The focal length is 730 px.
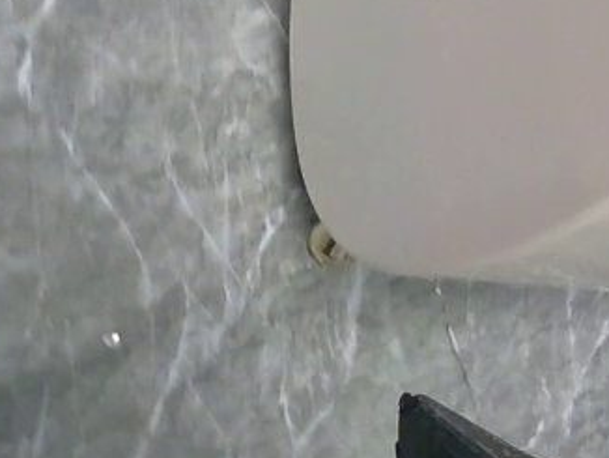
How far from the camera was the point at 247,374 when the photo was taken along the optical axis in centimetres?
33.2

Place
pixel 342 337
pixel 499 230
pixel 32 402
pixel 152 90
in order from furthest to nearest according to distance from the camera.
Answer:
pixel 342 337
pixel 152 90
pixel 32 402
pixel 499 230

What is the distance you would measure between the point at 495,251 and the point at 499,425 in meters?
0.202

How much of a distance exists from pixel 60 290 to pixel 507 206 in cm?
17.8

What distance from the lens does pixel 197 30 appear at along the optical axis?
361 mm

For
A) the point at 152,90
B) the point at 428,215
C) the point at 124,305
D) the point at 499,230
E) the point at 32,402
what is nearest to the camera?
the point at 499,230

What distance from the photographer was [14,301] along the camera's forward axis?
0.937 feet

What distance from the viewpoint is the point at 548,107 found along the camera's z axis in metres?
0.218

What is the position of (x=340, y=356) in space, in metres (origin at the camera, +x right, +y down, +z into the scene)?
(0.018, 0.063, 0.360)

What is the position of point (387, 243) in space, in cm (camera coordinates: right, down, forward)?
(3.0, 0.6, 28.0)

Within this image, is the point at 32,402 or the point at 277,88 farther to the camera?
the point at 277,88

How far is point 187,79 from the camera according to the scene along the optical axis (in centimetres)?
35.2

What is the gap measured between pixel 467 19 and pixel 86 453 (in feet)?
0.704

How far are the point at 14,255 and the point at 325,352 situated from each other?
0.153m

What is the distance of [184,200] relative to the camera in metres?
0.336

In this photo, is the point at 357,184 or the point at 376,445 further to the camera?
the point at 376,445

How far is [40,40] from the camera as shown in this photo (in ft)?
1.045

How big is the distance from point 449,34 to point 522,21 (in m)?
0.032

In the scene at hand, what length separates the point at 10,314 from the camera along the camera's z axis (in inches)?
11.16

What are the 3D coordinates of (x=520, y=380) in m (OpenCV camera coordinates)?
(0.119, 0.085, 0.416)

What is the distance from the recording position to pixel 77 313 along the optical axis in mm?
298

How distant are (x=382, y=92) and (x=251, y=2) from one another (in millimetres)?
124
